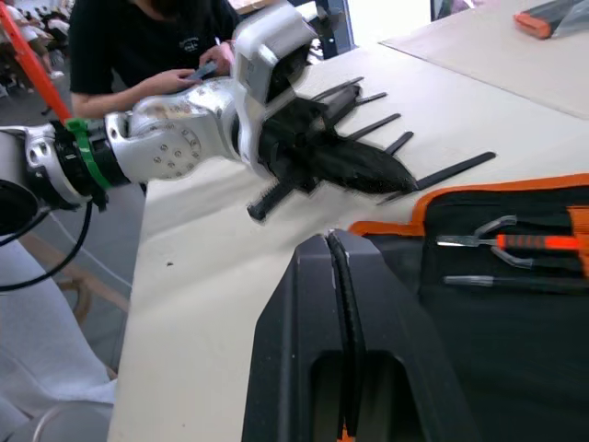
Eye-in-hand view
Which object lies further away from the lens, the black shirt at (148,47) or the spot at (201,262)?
the black shirt at (148,47)
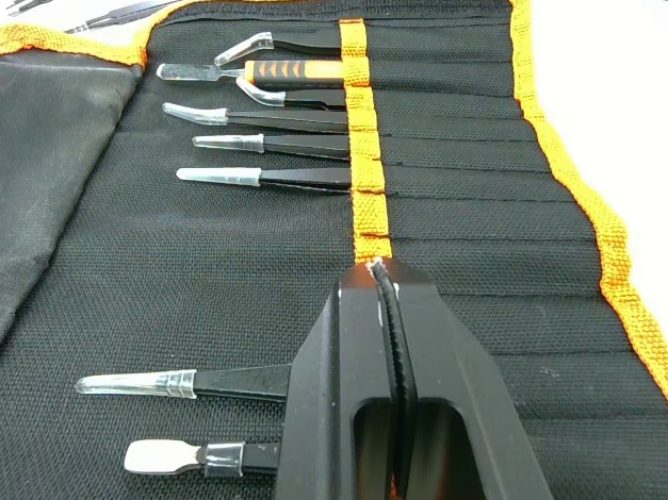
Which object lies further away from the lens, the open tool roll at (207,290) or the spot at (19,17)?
the spot at (19,17)
